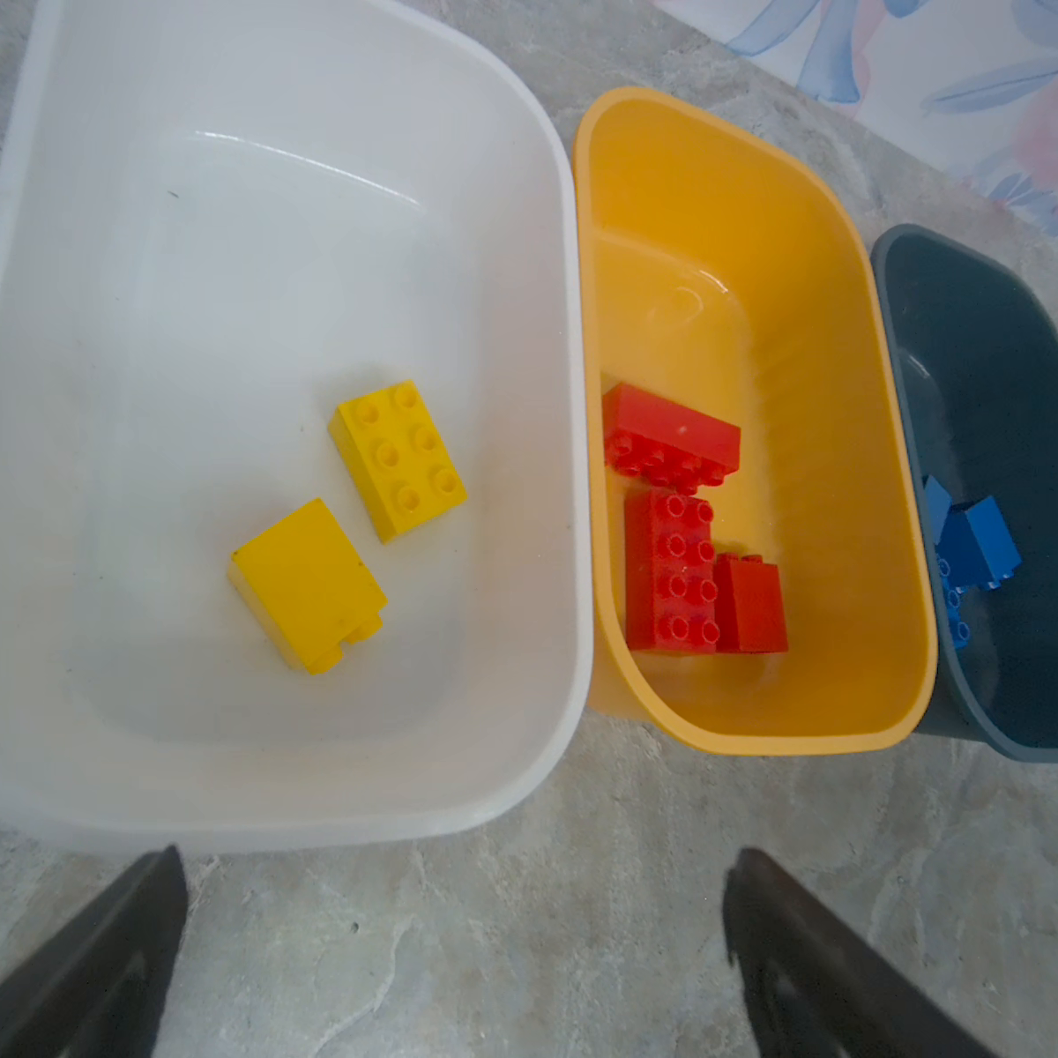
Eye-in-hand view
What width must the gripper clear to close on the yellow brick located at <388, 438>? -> 35 millimetres
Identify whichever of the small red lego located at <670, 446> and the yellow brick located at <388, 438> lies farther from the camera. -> the small red lego
